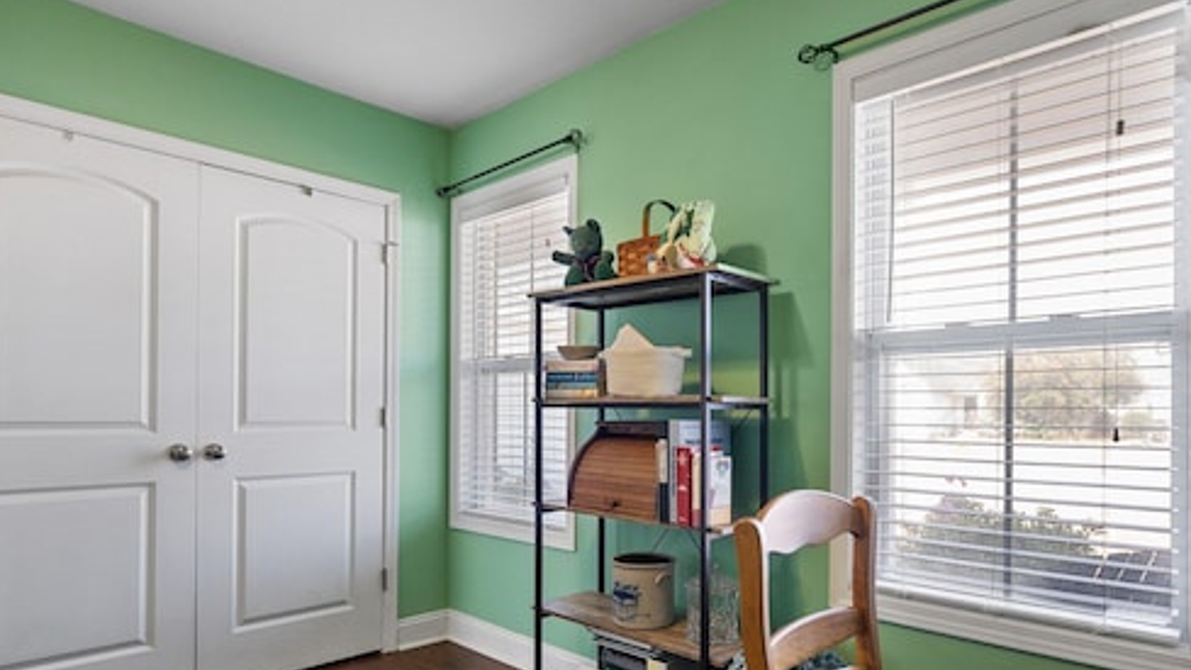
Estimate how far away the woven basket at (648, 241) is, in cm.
230.1
